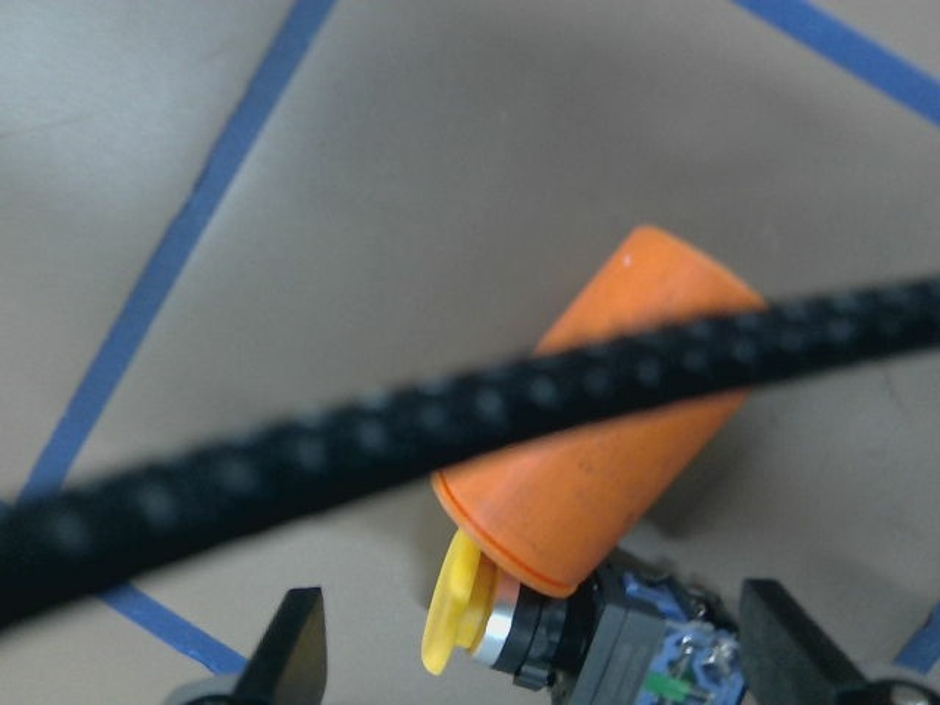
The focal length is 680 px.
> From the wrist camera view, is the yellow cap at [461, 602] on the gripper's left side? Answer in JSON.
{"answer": true}
